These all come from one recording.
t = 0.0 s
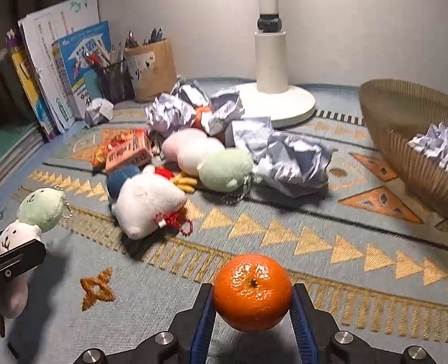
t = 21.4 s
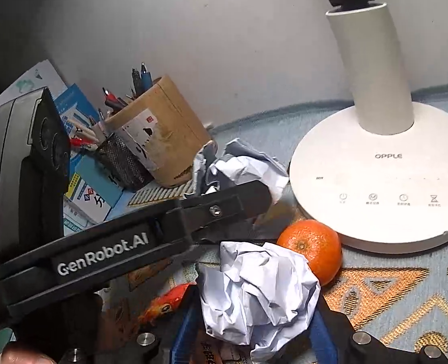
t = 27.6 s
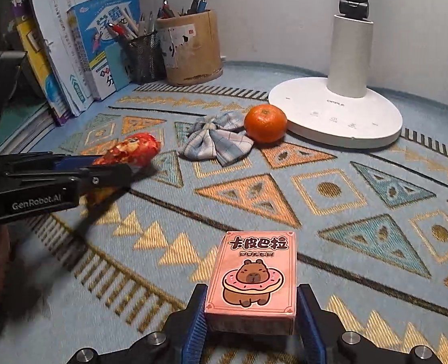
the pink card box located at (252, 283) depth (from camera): 10.3 cm
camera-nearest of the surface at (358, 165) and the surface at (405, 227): the surface at (405, 227)
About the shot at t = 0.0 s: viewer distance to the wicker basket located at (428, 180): 13.5 cm
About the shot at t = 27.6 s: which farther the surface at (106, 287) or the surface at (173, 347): the surface at (106, 287)
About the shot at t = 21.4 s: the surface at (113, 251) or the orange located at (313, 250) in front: the surface at (113, 251)
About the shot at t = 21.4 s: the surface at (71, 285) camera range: 6.1 cm
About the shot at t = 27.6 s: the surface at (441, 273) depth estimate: 11.1 cm
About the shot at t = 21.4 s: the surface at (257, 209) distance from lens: 13.1 cm
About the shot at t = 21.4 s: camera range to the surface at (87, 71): 33.8 cm
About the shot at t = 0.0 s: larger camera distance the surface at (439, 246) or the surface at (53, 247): the surface at (53, 247)
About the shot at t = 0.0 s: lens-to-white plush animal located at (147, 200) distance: 18.9 cm
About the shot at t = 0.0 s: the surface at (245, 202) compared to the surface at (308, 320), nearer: the surface at (308, 320)
